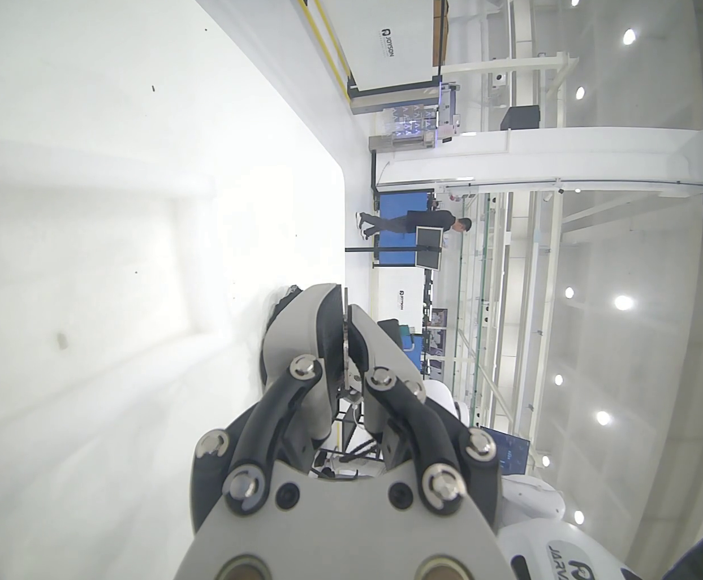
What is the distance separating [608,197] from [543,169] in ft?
4.715

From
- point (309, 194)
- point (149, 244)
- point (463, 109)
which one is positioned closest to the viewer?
point (149, 244)

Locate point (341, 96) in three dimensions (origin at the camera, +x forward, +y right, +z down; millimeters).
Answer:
(3089, -109, -2186)

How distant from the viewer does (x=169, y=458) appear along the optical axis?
241mm

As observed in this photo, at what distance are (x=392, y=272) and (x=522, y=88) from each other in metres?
3.731

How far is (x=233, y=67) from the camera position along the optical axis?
323 mm

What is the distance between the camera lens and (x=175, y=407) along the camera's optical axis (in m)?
0.249

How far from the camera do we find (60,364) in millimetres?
157

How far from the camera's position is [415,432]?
0.232 feet

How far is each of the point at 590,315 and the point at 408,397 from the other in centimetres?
600.9

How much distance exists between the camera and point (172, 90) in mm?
241

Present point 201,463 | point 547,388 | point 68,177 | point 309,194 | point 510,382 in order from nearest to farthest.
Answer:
point 201,463 < point 68,177 < point 309,194 < point 547,388 < point 510,382

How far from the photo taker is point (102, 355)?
0.185 meters

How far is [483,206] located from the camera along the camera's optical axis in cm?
576.2

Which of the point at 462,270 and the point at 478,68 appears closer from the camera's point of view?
the point at 478,68

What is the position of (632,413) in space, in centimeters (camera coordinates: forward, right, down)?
(363.3, 416.9, 180.9)

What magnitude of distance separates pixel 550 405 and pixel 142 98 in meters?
6.837

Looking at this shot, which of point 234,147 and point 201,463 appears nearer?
point 201,463

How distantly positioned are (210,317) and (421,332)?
186.63 inches

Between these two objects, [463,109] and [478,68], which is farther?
[463,109]

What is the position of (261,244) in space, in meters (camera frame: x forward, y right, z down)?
(0.394, -0.132, -0.066)

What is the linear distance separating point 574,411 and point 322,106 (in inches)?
241.67

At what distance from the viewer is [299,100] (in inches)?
82.52
